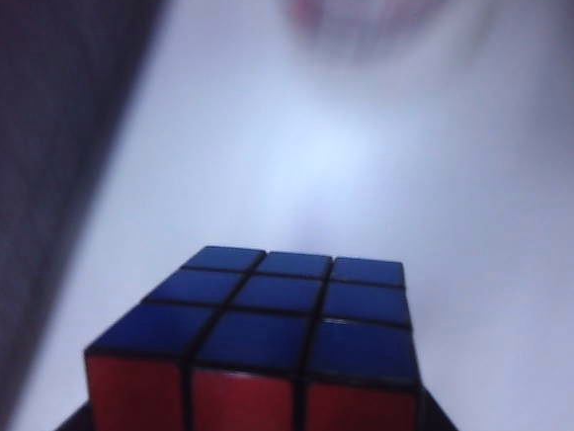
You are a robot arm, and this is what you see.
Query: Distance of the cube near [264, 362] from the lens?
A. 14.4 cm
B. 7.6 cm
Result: B.
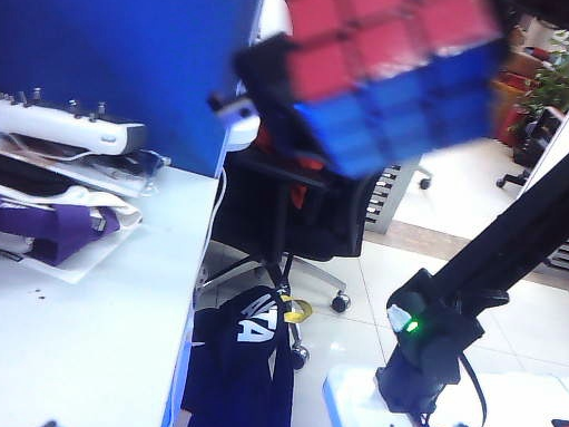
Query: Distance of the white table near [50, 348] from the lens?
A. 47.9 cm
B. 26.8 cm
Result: A.
